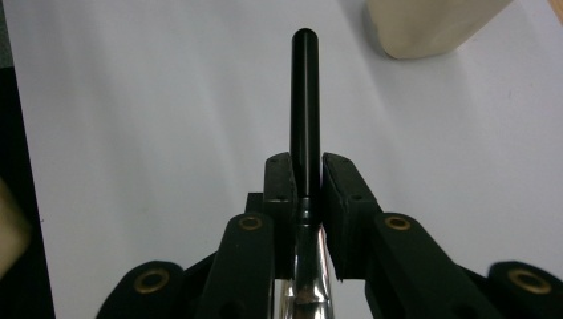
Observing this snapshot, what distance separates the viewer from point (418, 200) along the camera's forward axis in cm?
23.8

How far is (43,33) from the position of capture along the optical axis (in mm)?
243

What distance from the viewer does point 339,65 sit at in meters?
0.260

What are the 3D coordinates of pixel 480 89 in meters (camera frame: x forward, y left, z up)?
(0.267, -0.185, 0.065)

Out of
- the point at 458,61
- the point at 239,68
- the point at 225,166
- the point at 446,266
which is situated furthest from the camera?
the point at 458,61

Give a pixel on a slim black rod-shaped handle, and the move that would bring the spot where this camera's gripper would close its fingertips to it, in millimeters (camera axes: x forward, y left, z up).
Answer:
(306, 100), offset (-19, 1, 26)

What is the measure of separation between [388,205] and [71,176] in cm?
25.0

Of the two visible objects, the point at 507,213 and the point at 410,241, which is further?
the point at 507,213

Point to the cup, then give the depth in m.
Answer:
(430, 20), 0.208 m

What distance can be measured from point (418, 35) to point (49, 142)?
0.988 feet

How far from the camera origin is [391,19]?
0.779 ft

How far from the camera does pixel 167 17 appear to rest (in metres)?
0.256

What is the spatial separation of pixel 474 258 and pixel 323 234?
20.8 cm

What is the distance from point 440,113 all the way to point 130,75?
0.890 feet

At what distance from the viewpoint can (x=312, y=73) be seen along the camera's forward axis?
0.314 feet

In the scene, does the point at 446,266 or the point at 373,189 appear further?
the point at 373,189

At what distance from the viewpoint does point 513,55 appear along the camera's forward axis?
0.913ft

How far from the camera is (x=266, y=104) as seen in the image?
0.246m

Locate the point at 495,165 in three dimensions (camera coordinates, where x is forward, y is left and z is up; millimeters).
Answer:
(251, -189, -6)
